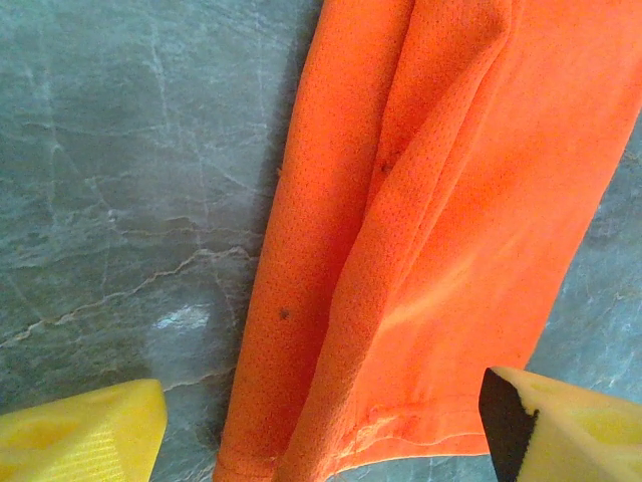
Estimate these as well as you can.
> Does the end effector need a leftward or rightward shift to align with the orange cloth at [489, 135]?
right
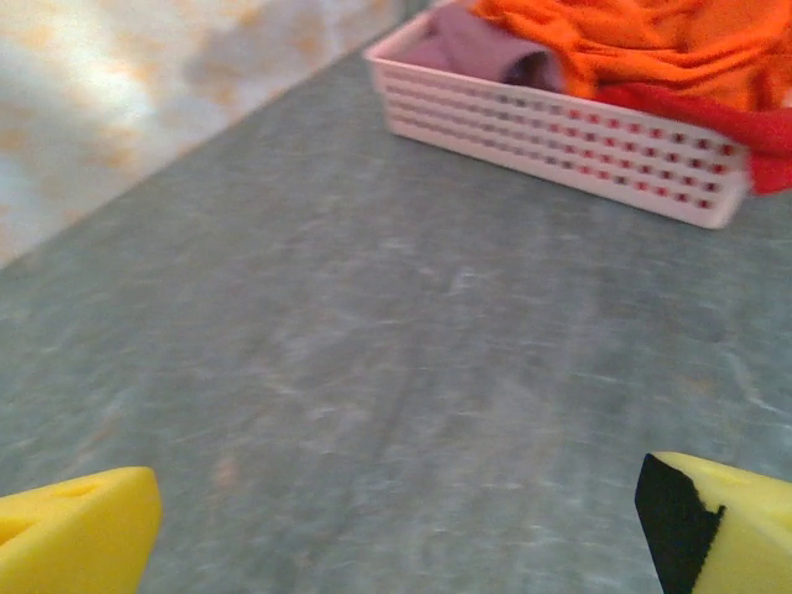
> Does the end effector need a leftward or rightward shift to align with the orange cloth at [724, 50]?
right
